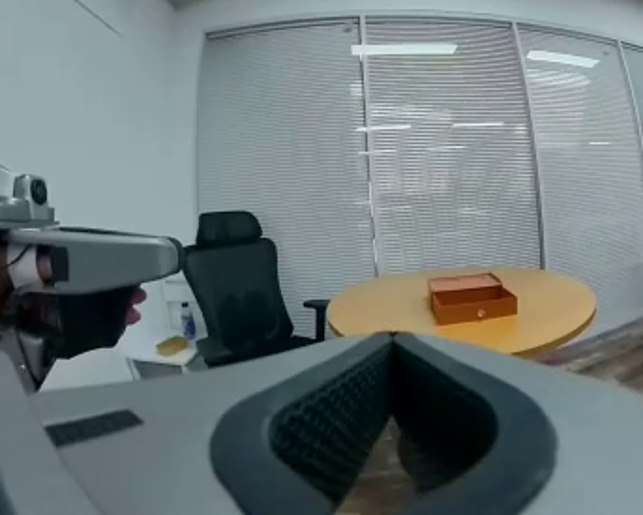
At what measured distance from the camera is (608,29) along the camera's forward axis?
991 millimetres

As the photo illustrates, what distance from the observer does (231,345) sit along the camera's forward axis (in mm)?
1380

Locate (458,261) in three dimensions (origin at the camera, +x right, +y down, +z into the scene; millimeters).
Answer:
(786, 43, 1533)

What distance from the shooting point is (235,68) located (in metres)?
1.559

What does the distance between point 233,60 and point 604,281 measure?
115.51 inches

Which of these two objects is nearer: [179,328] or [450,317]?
[450,317]

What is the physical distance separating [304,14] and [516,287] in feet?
6.272

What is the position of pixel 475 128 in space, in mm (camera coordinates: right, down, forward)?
(882, -753, 1375)

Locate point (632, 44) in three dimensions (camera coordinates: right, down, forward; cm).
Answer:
(237.8, -163.3, 94.0)

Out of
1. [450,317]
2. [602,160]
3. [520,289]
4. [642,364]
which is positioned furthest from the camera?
[602,160]

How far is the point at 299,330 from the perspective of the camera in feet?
5.768

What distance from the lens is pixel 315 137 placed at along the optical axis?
1.552m

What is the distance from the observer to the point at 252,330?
57.67 inches

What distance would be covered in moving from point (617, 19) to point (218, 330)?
11.691 feet

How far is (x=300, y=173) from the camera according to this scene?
160.0cm

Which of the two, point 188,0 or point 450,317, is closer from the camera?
point 450,317

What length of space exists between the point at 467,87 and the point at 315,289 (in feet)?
5.024

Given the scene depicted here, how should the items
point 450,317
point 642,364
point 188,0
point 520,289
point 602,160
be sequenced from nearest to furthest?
point 450,317 → point 520,289 → point 642,364 → point 602,160 → point 188,0

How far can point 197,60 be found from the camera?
155.9cm

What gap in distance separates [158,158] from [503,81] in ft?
7.215

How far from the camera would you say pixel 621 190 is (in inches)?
48.56

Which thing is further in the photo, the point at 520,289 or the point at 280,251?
the point at 280,251

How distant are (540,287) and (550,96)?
1384 millimetres
